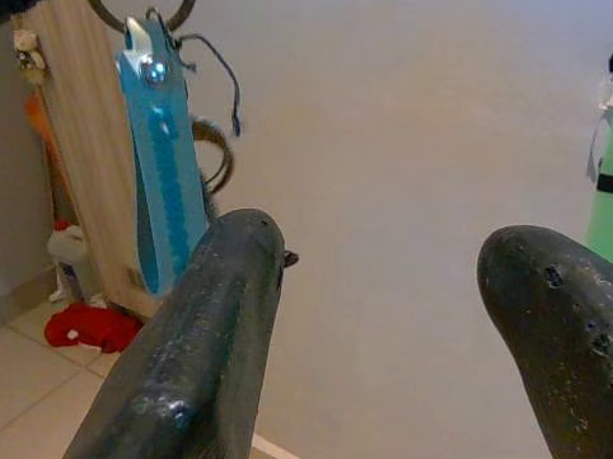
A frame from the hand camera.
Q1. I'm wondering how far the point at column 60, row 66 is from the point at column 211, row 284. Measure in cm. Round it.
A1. 114 cm.

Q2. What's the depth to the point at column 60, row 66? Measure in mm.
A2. 1049 mm.

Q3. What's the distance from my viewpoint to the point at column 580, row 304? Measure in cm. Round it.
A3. 7 cm.

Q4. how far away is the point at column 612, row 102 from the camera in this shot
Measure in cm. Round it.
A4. 41 cm.

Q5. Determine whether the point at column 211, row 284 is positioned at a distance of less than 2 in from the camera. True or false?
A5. False.

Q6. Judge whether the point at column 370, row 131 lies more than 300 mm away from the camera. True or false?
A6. True.

